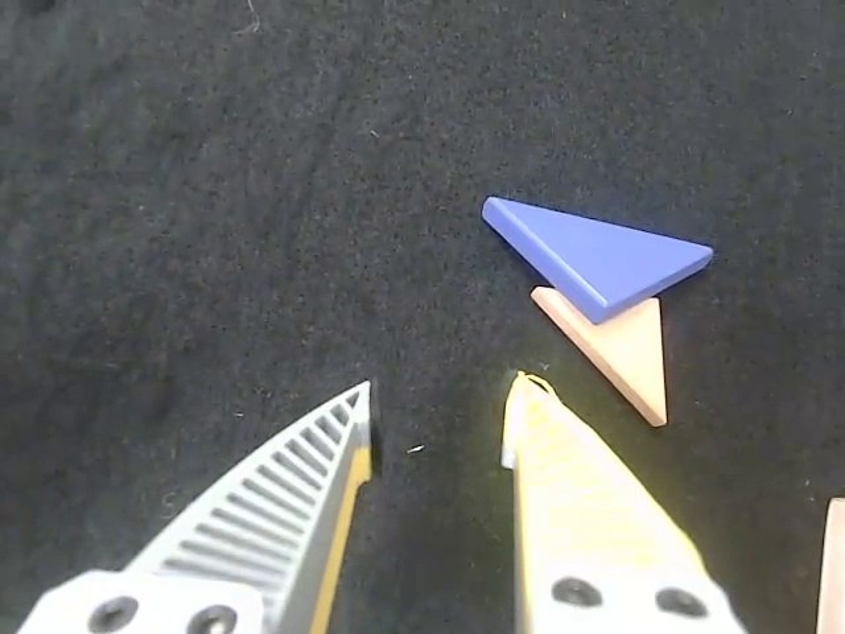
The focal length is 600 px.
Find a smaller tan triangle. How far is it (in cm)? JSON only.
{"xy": [623, 346], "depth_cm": 16.5}
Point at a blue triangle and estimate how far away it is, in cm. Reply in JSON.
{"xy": [609, 267], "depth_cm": 16.6}
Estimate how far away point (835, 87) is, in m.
0.196
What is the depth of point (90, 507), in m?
0.152
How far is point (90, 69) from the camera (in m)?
0.183
